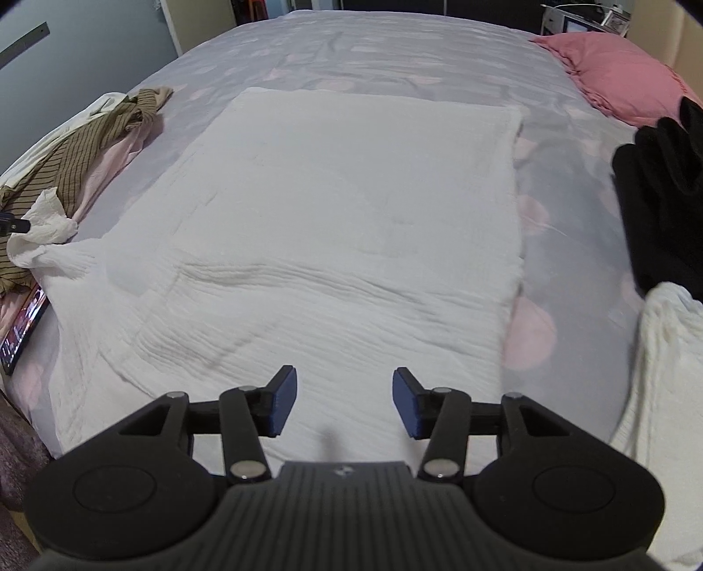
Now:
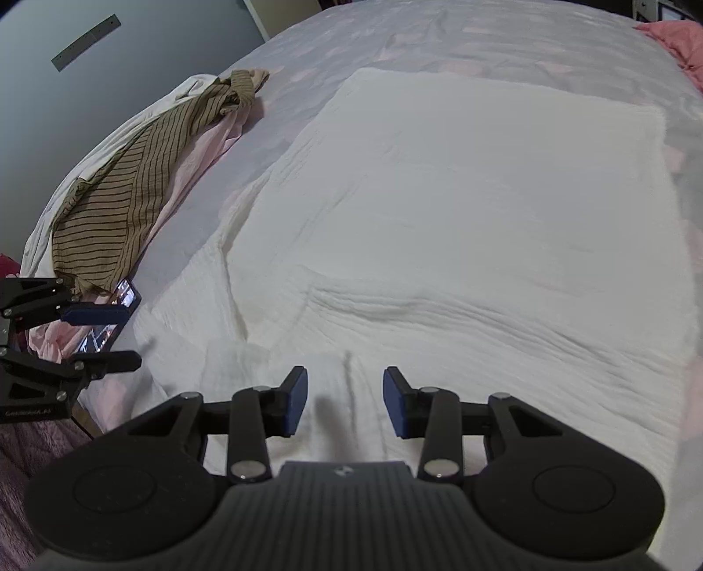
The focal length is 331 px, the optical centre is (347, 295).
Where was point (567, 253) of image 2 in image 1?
[387, 225]
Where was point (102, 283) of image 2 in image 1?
[23, 281]
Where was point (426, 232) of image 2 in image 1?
[271, 218]
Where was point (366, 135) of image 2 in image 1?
[240, 146]
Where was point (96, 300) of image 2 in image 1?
[16, 298]
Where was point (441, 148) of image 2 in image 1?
[296, 153]
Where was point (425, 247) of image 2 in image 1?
[269, 229]
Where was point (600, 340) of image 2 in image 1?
[411, 287]
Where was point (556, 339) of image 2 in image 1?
[369, 287]
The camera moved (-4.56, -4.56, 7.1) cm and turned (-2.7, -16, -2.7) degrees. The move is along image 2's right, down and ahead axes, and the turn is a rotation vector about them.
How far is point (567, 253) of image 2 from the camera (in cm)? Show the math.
Same point in image 1: (387, 225)
Lens distortion: too large to triangulate
Depth ≈ 21.5 cm
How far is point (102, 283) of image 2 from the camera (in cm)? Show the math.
Same point in image 1: (23, 281)
Lens distortion: too large to triangulate
Depth ≈ 38.8 cm
